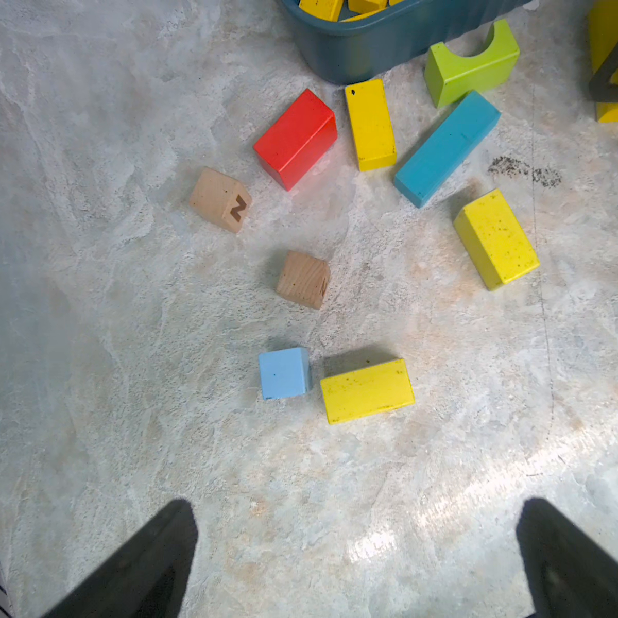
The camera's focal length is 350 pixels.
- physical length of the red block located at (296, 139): 6.1 centimeters
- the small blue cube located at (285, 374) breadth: 3.2 centimeters
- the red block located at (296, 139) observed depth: 24.7 centimeters
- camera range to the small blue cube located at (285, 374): 23.0 centimeters
